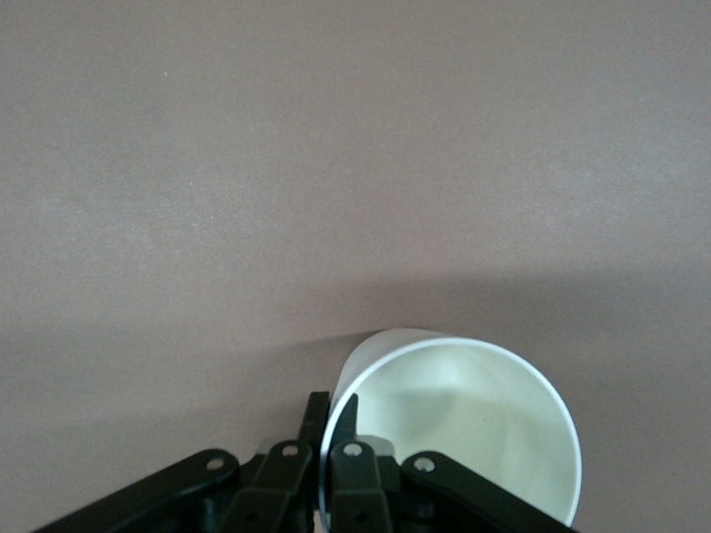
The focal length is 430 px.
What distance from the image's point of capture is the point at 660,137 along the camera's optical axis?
0.678 ft

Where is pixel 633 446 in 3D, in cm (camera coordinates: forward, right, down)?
(20.8, 13.4, 8.6)

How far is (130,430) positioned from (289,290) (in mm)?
98

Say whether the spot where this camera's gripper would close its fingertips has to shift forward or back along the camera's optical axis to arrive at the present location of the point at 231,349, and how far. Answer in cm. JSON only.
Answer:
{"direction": "forward", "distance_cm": 3.5}

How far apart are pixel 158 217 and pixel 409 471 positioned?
6.17 inches

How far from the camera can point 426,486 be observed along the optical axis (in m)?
0.10

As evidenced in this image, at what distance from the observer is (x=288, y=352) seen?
7.89 inches

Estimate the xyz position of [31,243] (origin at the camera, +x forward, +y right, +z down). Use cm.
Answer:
(19.5, -14.9, -1.3)

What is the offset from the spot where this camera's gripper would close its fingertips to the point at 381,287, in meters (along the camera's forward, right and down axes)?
(0.038, 0.021, -0.055)

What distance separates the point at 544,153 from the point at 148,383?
0.706ft

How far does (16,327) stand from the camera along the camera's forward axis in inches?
7.67

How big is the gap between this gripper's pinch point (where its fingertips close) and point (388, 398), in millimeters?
45

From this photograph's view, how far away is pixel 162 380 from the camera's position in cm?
19.8

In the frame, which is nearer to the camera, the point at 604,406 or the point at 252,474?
the point at 252,474

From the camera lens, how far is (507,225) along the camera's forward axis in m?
0.20

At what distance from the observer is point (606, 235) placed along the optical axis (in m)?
0.21

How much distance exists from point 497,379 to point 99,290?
180mm

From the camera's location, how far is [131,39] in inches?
7.69

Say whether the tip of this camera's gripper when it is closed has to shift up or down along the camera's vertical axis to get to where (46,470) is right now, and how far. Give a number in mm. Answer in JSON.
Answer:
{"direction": "down", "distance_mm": 29}

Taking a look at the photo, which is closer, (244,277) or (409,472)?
(409,472)

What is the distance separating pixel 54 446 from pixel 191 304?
91mm

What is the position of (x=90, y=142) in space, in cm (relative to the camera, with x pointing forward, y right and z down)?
(19.5, -12.3, -5.9)

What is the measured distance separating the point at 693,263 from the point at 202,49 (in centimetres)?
25.6

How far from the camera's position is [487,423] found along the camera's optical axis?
0.595 ft
